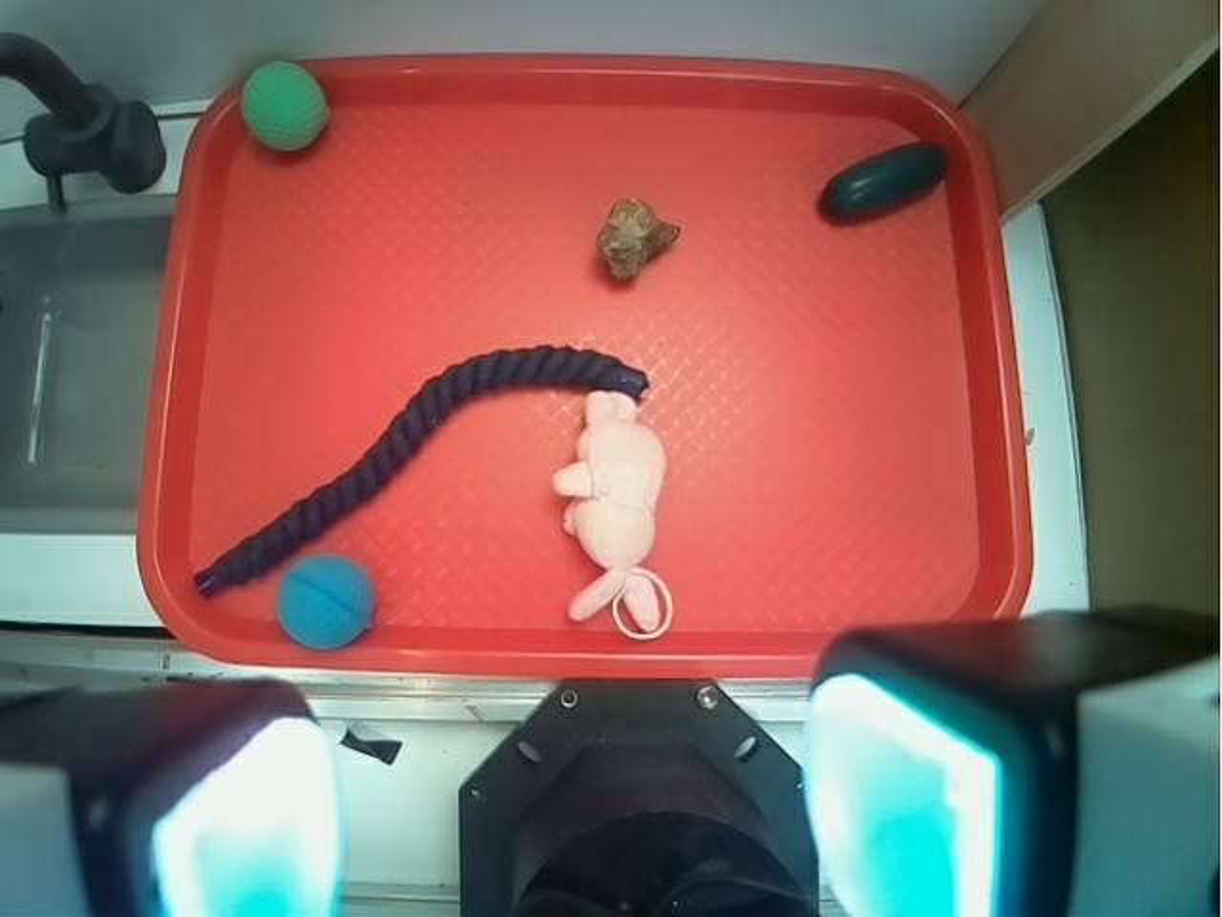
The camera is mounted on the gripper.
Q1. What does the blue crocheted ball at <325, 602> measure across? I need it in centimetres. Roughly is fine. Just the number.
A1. 4

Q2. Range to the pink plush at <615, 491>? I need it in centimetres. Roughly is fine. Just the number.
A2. 27

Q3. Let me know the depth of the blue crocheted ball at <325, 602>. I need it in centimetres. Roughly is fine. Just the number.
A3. 25

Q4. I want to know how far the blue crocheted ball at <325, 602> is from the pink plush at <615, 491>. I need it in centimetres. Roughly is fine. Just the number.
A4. 13

